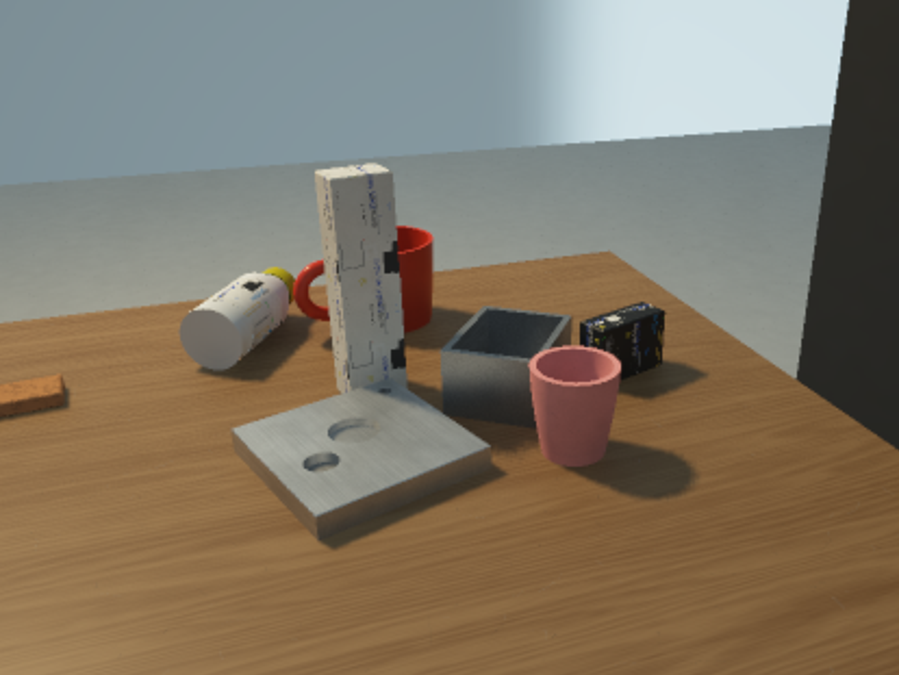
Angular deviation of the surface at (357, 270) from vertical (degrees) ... 0
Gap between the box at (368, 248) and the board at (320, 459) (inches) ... 0.2
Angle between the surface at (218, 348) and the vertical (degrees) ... 0
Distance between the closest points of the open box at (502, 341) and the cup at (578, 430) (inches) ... 0.2
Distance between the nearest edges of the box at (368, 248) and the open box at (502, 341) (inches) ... 1.3
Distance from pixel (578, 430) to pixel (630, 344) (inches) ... 4.5
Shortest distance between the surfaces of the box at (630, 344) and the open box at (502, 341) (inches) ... 0.2
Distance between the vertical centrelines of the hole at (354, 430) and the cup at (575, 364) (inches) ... 4.6
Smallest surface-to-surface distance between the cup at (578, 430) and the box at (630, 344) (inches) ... 2.0
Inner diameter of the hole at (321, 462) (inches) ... 0.7
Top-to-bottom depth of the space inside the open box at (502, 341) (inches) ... 1.5
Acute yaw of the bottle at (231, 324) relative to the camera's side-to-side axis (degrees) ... 75
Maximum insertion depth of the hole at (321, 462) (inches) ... 0.2
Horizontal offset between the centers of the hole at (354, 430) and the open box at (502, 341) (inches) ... 4.1
